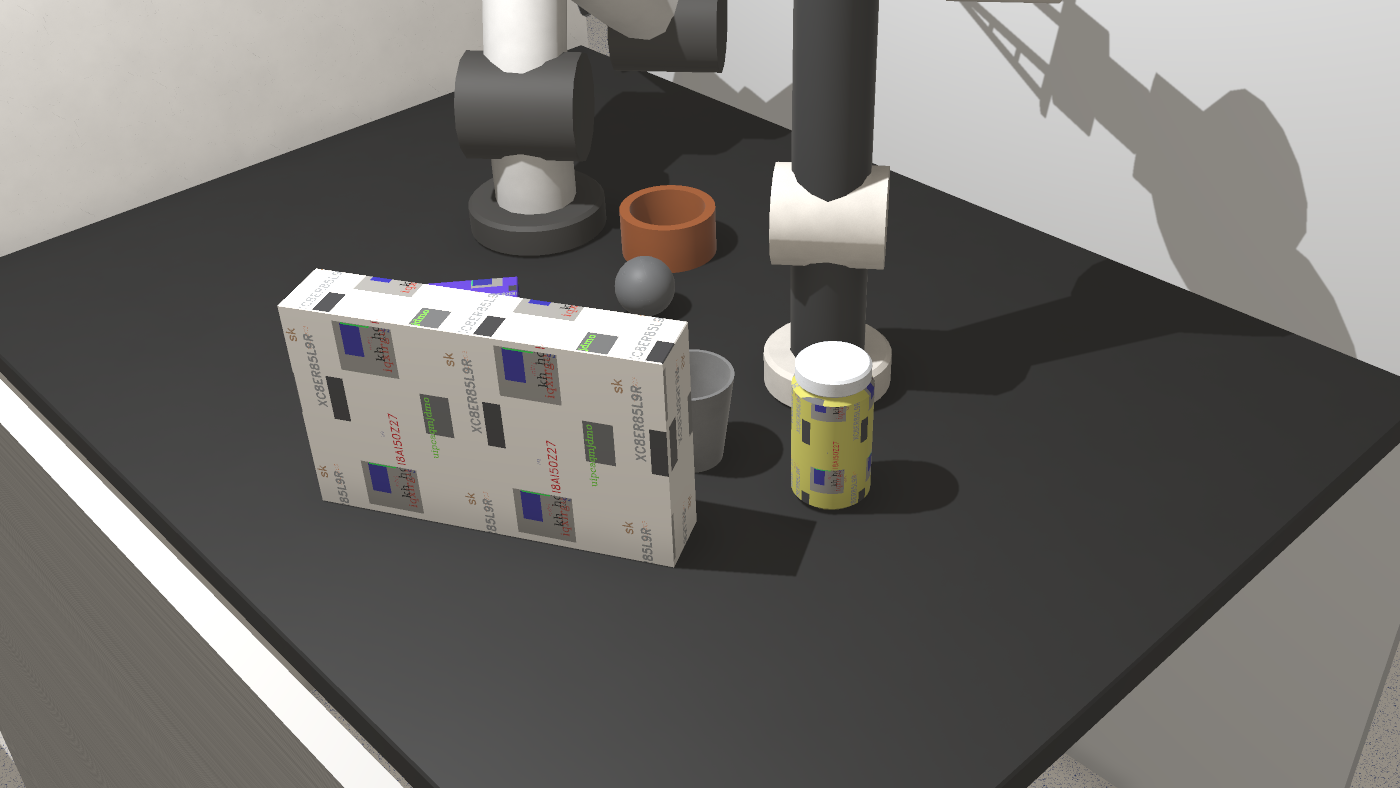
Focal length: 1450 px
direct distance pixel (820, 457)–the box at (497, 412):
0.24 meters
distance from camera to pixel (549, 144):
1.42 meters
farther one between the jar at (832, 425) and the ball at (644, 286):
the ball
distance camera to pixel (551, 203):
1.47 meters
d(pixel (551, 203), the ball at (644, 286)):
0.19 meters
